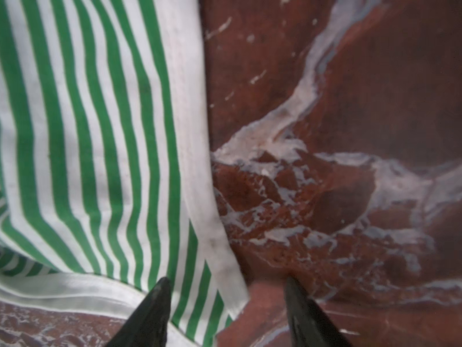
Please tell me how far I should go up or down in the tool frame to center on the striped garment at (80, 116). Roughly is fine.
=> It's 72 mm up in the gripper's frame.
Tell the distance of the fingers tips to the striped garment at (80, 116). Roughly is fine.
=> The gap is 94 mm.
